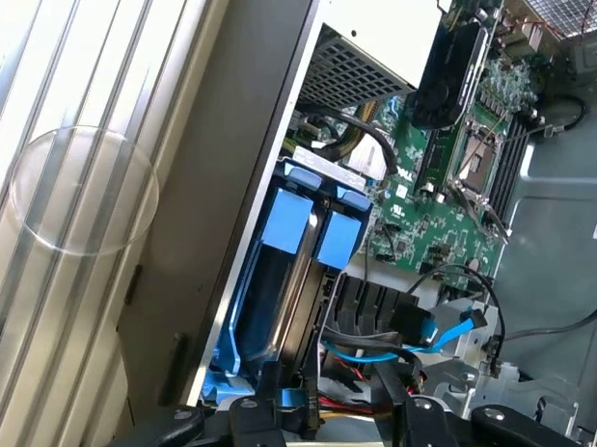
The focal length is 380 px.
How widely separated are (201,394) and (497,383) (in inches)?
12.79

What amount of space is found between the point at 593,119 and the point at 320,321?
1.451 feet

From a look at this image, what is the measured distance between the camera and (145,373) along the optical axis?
0.629 ft

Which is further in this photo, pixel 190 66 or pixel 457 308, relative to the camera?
pixel 457 308

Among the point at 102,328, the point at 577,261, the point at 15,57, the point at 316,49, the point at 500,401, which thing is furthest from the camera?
the point at 577,261

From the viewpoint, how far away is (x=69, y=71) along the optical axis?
26.1 centimetres

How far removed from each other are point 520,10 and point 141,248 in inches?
17.90

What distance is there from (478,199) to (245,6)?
33.6 cm

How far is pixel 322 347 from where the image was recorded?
0.830 ft

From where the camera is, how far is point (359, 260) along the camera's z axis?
39.1 centimetres

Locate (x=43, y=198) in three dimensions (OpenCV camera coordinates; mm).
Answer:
(-178, -17, 261)

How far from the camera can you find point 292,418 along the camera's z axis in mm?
180

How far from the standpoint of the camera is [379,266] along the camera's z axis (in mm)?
408

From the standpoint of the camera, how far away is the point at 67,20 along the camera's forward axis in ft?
0.845

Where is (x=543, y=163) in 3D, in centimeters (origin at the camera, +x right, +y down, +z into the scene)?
(30.6, -7.5, 47.2)

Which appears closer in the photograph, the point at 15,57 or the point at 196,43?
the point at 15,57

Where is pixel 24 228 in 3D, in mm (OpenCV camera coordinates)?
(-188, 4, 257)

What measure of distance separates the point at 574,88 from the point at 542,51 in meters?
0.060

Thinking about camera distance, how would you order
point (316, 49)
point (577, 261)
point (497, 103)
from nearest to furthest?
point (316, 49) < point (577, 261) < point (497, 103)

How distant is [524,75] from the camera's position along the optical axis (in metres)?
0.468

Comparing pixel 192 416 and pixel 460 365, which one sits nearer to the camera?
pixel 192 416

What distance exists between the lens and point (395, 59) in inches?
7.18

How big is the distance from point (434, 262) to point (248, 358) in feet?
0.960
